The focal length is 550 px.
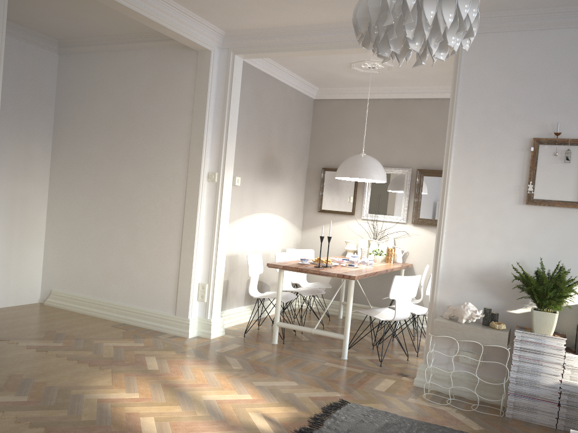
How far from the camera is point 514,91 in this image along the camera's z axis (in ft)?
12.9

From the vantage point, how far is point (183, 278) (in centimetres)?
501

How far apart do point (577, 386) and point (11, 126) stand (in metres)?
5.35

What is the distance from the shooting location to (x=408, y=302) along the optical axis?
15.6ft

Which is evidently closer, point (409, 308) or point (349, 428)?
point (349, 428)

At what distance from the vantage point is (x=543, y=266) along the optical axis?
3.82 m

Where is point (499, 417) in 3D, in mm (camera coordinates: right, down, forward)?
(1408, 1345, 3636)

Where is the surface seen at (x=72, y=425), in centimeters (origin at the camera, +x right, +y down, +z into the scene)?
(-116, 112, 289)

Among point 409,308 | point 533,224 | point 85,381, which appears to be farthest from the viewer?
point 409,308

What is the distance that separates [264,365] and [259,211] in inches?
81.9

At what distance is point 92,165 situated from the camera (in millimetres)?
5568

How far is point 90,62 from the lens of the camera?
5614 millimetres

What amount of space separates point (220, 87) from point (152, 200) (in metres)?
1.25

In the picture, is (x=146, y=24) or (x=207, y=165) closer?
(x=146, y=24)

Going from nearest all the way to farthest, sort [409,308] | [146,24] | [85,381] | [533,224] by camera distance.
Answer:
[85,381] < [533,224] < [146,24] < [409,308]

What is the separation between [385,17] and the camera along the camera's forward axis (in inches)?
60.0

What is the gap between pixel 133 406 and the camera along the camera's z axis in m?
3.23

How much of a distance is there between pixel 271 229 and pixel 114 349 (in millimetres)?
2431

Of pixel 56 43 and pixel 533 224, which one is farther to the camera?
pixel 56 43

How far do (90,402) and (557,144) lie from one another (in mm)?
3484

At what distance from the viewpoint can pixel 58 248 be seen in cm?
576

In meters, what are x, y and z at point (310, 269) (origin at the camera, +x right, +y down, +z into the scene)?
(0.19, 0.46, 4.80)

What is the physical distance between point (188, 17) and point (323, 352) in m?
3.10
